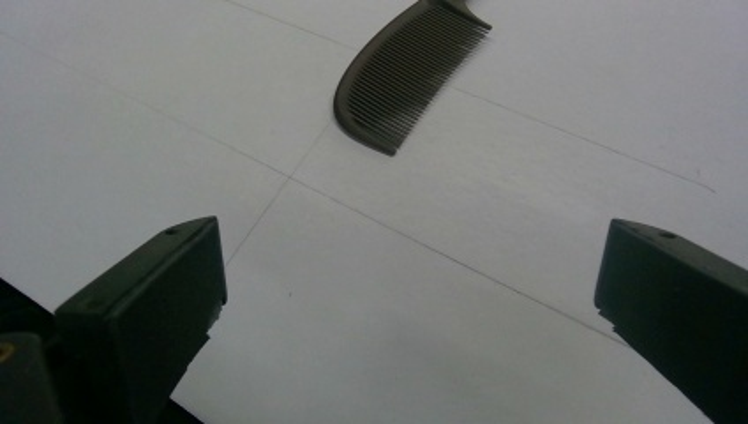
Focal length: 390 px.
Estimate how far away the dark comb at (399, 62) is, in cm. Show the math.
True size ≈ 5.0 cm
Opposite edges: (371, 40), (436, 91)
Apparent size = √((436 − 371)² + (91 − 40)²) = 83 px
Distance = focal length × true size / apparent size = 390 × 5.0 / 83 = 23.5 cm
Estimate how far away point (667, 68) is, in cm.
21.9
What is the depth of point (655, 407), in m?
0.15
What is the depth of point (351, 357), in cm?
16.2
